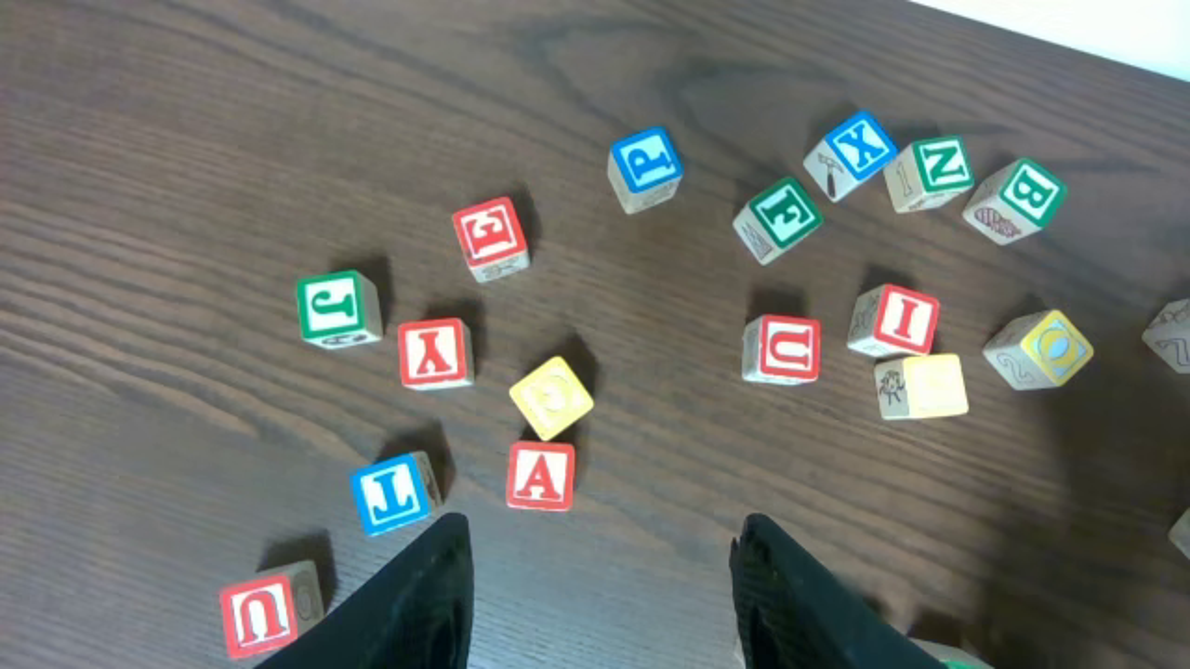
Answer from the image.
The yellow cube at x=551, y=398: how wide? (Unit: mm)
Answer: 31 millimetres.
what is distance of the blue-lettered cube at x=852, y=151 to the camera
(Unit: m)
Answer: 0.314 metres.
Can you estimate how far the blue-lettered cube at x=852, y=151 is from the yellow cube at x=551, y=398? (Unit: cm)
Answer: 20.1 centimetres.
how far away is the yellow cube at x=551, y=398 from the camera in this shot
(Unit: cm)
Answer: 28.6 centimetres.
